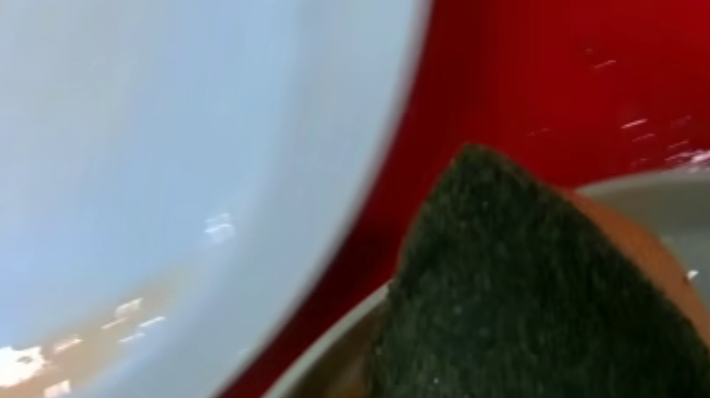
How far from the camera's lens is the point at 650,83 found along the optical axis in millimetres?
111

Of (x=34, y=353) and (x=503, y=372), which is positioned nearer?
(x=503, y=372)

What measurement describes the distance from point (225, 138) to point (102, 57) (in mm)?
22

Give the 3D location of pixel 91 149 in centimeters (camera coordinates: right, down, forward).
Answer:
(-4.0, -0.7, 9.8)

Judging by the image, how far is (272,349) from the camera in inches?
3.94

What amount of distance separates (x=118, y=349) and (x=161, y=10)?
0.05 meters

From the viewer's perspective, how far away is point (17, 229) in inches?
3.79

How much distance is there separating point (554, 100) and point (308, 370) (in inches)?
2.51

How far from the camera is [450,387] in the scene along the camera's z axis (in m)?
0.07

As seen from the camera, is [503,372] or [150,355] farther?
[150,355]

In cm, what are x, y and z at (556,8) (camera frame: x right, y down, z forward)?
(3.8, -3.6, 11.1)

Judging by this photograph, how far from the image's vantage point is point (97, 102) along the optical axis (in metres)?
0.10

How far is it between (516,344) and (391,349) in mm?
15

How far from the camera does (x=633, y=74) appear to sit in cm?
11.1

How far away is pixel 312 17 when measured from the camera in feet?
0.33

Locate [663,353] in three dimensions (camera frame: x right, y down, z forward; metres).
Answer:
(0.039, 0.020, 0.073)

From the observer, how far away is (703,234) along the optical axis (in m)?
0.10

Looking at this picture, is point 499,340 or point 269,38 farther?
point 269,38

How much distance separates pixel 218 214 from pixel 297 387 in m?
0.03

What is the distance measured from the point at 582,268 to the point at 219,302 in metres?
0.06

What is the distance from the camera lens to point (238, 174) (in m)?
0.10
